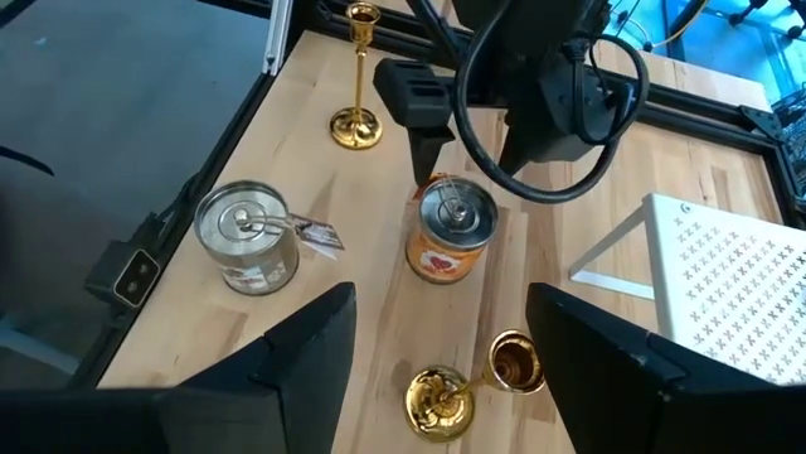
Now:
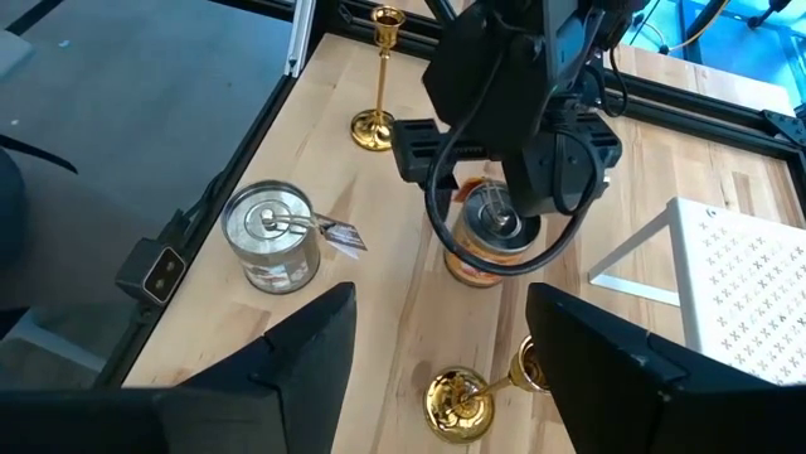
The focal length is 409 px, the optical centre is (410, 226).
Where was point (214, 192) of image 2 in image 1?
[190, 193]
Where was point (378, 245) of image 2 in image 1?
[356, 245]
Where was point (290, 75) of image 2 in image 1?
[268, 73]
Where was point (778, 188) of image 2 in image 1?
[755, 183]
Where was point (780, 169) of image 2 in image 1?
[756, 164]
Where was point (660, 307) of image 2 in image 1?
[637, 301]
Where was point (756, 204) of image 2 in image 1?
[733, 199]
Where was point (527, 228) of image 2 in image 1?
moved
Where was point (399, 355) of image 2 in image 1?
[379, 354]
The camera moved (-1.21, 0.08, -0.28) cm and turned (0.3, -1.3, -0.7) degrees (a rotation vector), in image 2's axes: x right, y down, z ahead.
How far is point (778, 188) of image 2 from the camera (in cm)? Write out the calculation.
In image 1: (755, 183)
Lens distortion: small
With the camera's turn undone = (755, 183) rotated by (-0.3, 1.3, 0.7) degrees = (772, 189)
Parallax in x = 772 − 778 = -6 px, too small to triangulate
Depth ≈ 58.0 cm
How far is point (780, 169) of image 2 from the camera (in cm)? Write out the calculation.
In image 1: (756, 164)
Lens distortion: small
With the camera's turn undone = (756, 164) rotated by (-0.3, 1.3, 0.7) degrees = (773, 169)
Parallax in x = 773 − 780 = -7 px, too small to triangulate
Depth ≈ 60.0 cm
